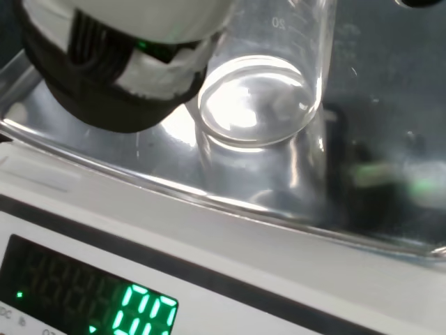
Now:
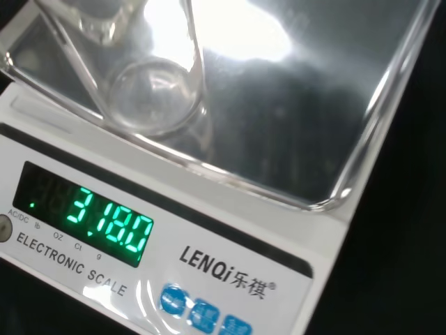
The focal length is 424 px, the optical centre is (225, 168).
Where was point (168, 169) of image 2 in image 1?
[195, 225]
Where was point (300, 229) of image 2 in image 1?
[400, 296]
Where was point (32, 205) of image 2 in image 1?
[20, 295]
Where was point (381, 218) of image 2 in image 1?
out of view
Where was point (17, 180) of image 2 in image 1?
[2, 262]
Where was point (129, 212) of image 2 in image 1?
[144, 293]
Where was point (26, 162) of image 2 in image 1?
[12, 235]
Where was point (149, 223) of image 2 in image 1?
[172, 308]
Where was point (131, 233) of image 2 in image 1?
[148, 325]
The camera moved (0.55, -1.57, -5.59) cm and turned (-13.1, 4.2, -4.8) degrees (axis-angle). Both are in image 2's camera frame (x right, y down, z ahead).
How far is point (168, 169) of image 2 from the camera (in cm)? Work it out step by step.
Same point in image 1: (195, 225)
Lens distortion: small
Without the rotation = (195, 225) rotated by (13.1, -4.2, 4.8) degrees = (163, 124)
Parallax in y = 124 − 169 = -45 px
Pixels from centre = 124 − 168 = -44 px
Depth = (focal length × move down − pixels from centre × move ahead) / parallax = (424 × (-1.57) − (-44) × (-5.59)) / (-45) = (-665.68 − 245.96) / (-45) = -911.64 / (-45) = 20.3 cm
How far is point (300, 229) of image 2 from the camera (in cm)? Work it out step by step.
Same point in image 1: (400, 296)
Lens distortion: small
Without the rotation = (400, 296) rotated by (13.1, -4.2, 4.8) degrees = (351, 205)
Parallax in x = 351 − 300 = 51 px
Pixels from centre = 351 − 225 = 126 px
Depth = (focal length × move right − pixels from centre × move ahead) / parallax = (424 × 0.55 − 126 × (-5.59)) / 51 = (233.2 − (-704.34)) / 51 = 937.54 / 51 = 18.4 cm
